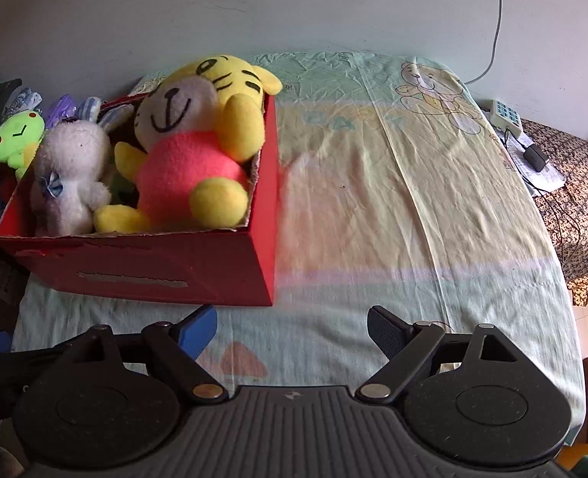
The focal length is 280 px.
Relative to the camera, the spot at pixel (215, 220) sits at a depth of 15.1 cm.
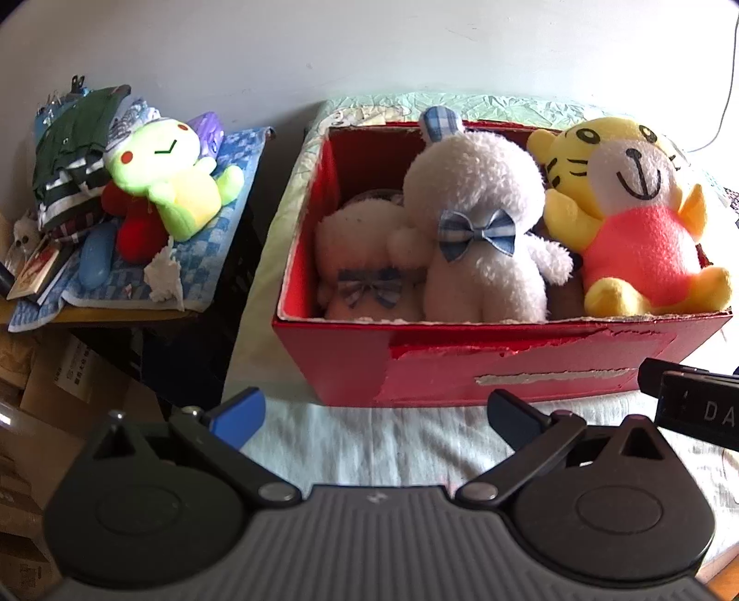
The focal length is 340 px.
Relative to the camera, the spot at pixel (303, 456) sits at a depth of 23.5 cm.
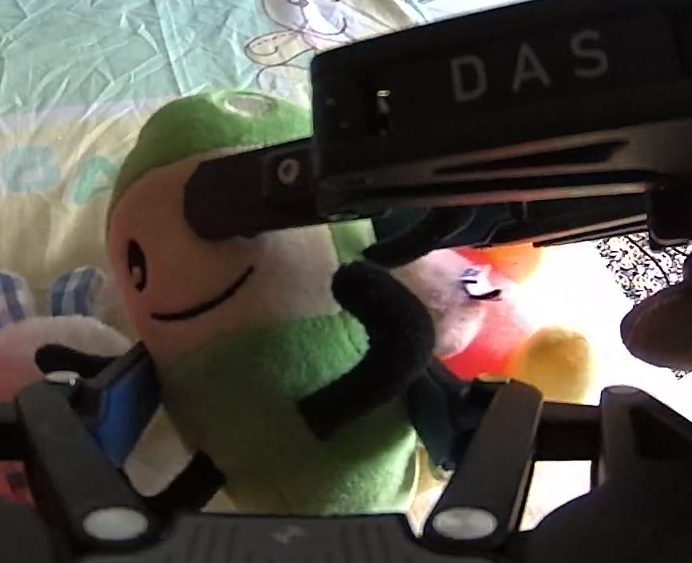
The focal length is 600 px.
Relative to the camera, the spot at pixel (47, 189) sits at a depth of 29.4 cm.
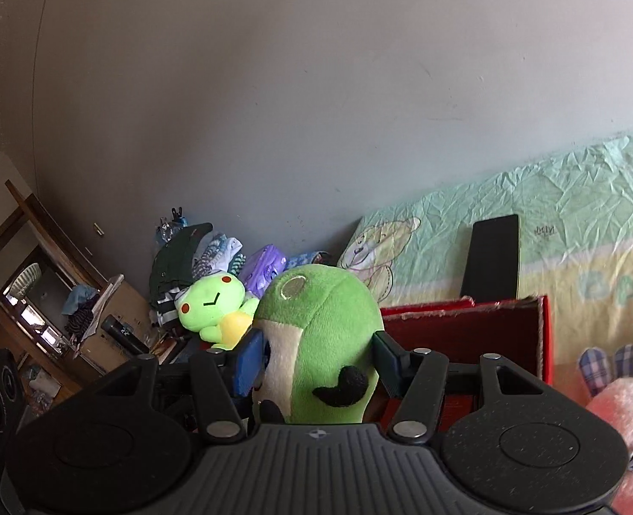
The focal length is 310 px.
Relative to the camera, the spot at pixel (344, 188) sits at a depth of 65.8 cm.
